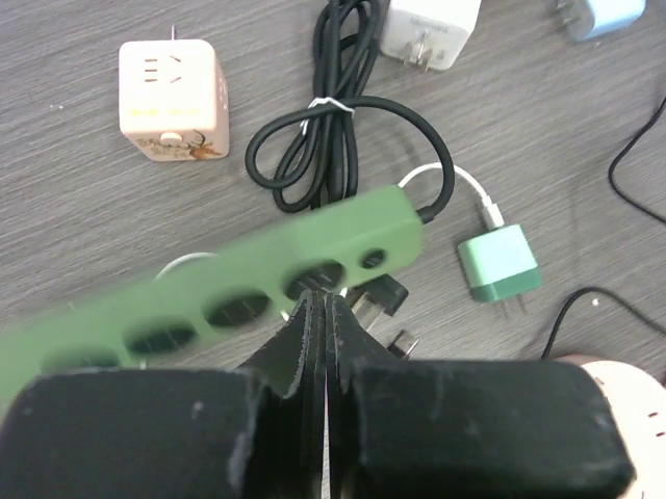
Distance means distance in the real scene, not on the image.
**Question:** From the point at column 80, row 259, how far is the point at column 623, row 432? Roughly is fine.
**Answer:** 37 cm

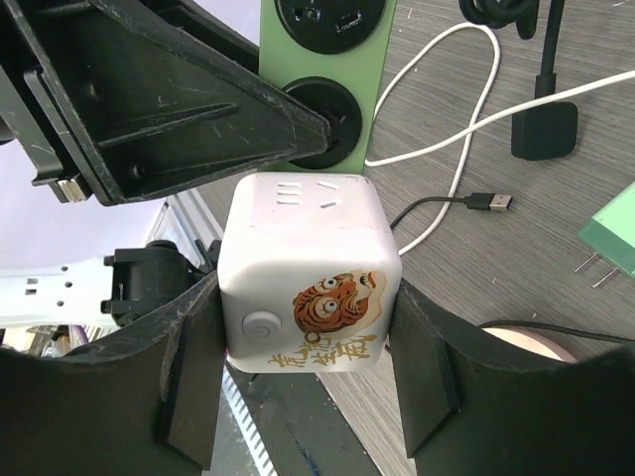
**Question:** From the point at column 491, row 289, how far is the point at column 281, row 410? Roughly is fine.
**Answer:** 24 cm

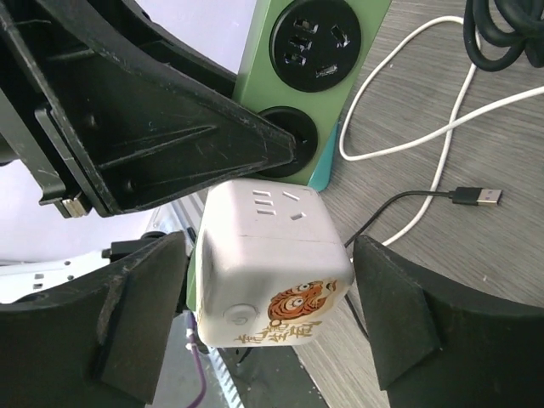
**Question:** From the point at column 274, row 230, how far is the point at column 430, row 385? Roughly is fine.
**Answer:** 7 cm

